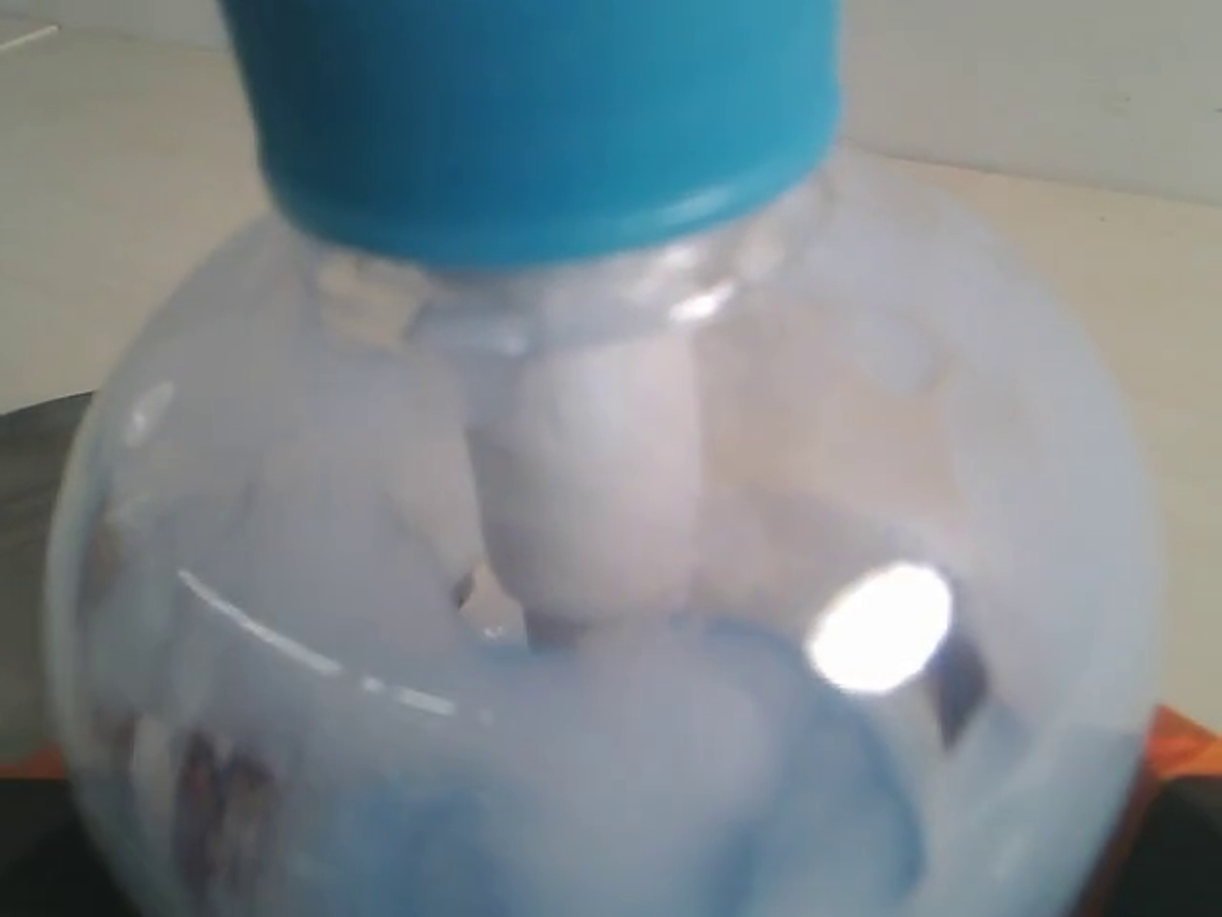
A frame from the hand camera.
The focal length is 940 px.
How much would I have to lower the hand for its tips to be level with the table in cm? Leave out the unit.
12.1
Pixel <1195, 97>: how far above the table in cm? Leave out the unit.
4.6
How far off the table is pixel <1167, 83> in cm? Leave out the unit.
5.0
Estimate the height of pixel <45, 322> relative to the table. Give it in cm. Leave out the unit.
0.0
